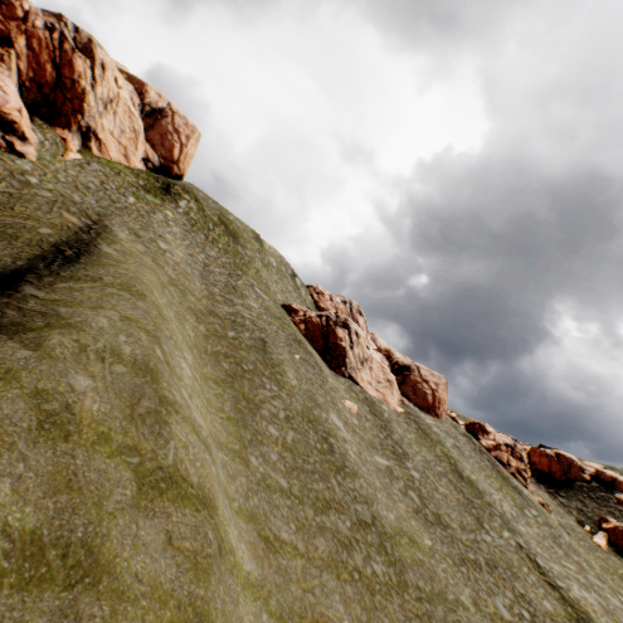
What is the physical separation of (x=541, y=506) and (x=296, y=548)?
37.6 metres

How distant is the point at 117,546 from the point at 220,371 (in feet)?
54.5

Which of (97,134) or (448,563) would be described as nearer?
(448,563)

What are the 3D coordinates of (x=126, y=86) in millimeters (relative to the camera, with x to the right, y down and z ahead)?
(-21668, -26745, 49685)

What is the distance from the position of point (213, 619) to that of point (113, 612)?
3.11m

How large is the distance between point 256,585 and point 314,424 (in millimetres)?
13925

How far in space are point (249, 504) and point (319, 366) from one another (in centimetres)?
2189

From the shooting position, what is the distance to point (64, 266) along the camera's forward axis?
21871 millimetres

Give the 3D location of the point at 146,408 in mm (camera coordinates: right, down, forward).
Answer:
(-5666, 3383, 14703)

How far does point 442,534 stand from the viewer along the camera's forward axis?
90.3ft

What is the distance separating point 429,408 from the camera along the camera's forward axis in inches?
1953

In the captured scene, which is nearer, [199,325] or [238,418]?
[238,418]

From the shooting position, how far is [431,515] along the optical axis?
28.8 meters

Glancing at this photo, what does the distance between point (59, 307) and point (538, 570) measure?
3521cm

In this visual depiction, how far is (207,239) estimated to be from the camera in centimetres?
4879

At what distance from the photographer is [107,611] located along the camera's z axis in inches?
367

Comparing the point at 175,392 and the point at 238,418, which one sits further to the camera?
the point at 238,418

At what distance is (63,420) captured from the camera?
39.7 ft

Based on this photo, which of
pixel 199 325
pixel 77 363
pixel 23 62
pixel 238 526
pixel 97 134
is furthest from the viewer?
pixel 97 134

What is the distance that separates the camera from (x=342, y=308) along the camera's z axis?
72.0 meters

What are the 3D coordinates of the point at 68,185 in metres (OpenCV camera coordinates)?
(-20.16, -10.57, 35.70)

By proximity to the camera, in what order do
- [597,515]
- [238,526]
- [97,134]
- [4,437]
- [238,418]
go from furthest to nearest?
1. [597,515]
2. [97,134]
3. [238,418]
4. [238,526]
5. [4,437]

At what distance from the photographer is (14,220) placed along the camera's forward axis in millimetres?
26341
